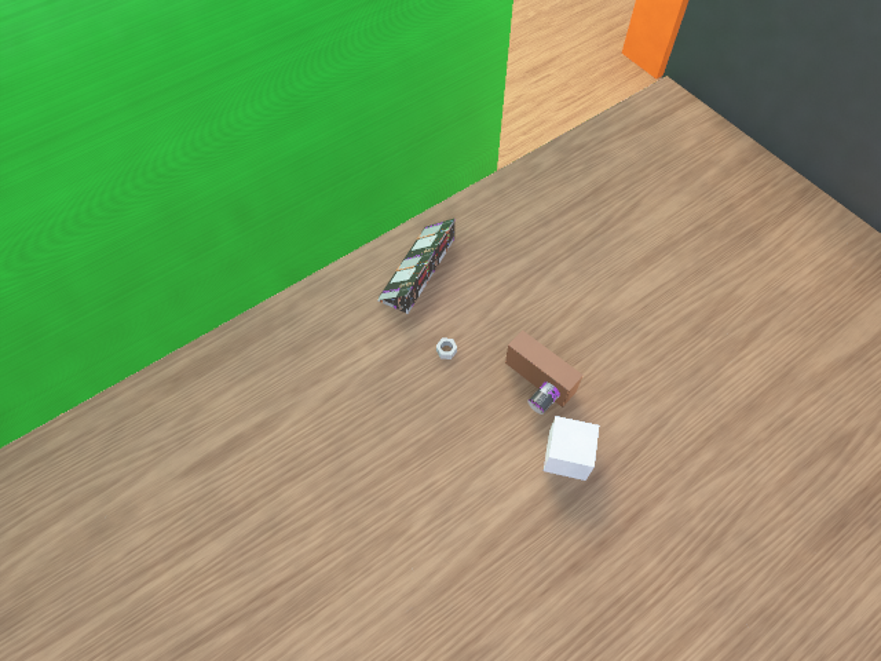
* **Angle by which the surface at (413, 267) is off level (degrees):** 42
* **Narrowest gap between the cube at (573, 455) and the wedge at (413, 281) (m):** 0.197
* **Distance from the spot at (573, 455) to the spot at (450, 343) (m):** 0.175
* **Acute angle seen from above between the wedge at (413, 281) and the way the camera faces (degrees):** 28
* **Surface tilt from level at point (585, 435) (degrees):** 0
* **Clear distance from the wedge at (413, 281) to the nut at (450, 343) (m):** 0.052
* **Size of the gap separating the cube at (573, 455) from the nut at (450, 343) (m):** 0.125
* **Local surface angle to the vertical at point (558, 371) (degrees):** 89
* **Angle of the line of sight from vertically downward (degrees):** 30
